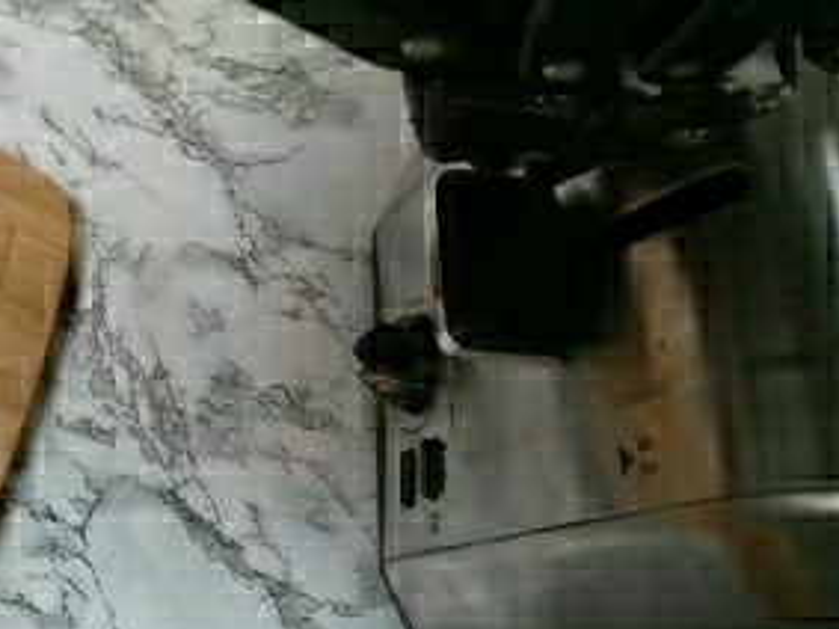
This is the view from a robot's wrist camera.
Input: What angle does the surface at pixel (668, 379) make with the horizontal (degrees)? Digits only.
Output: 73
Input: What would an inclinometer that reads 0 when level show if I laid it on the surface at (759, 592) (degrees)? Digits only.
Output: 66
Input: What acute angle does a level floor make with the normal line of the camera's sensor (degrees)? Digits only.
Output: 59
